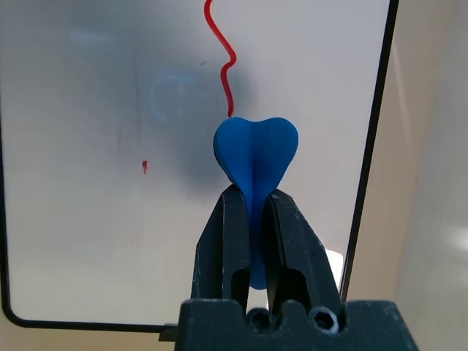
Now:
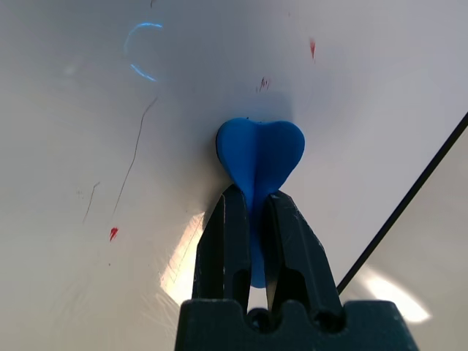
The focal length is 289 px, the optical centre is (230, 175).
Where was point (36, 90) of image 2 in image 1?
[65, 84]
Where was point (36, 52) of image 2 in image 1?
[58, 57]
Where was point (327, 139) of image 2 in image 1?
[286, 39]
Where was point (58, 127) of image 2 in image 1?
[86, 106]
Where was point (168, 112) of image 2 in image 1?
[155, 65]
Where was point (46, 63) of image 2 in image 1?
[65, 63]
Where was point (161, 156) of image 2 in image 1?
[162, 102]
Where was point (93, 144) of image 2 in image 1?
[112, 110]
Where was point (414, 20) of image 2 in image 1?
out of view
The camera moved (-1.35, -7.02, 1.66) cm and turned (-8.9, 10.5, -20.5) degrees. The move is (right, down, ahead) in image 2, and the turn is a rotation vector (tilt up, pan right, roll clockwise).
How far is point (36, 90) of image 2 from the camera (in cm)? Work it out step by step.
Match in image 1: (65, 84)
Lens distortion: small
Corrected for the turn = (65, 84) rotated by (8.9, -10.5, 20.5) degrees = (31, -60)
Parallax in y = -60 - 90 = -150 px
Pixels from centre = -60 - 175 = -235 px
Depth = (focal length * move down - pixels from centre * move ahead) / parallax = (289 * (-7.02) - (-235) * 1.66) / (-150) = (-2028.78 - (-390.1)) / (-150) = -1638.68 / (-150) = 10.9 cm
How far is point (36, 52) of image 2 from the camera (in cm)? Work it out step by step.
Match in image 1: (58, 57)
Lens distortion: small
Corrected for the turn = (58, 57) rotated by (8.9, -10.5, 20.5) degrees = (31, -99)
Parallax in y = -99 - 52 = -151 px
Pixels from centre = -99 - 175 = -274 px
Depth = (focal length * move down - pixels from centre * move ahead) / parallax = (289 * (-7.02) - (-274) * 1.66) / (-151) = (-2028.78 - (-454.84)) / (-151) = -1573.94 / (-151) = 10.4 cm
